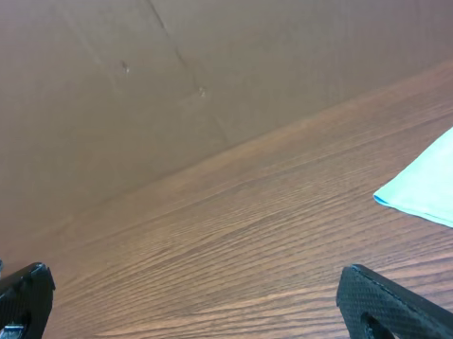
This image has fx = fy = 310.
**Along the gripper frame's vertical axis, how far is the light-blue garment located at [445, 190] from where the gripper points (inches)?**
In gripper coordinates, the vertical correction needed to align with the light-blue garment located at [445, 190] is 2.9 in down.

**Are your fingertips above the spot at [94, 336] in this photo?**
Yes.

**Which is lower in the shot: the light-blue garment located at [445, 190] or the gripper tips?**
The gripper tips are lower in the shot.

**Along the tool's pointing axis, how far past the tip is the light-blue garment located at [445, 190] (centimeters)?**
About 19.0 cm along the axis.

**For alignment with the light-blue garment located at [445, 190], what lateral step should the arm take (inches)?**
Roughly 9.5 in right for the light-blue garment located at [445, 190].

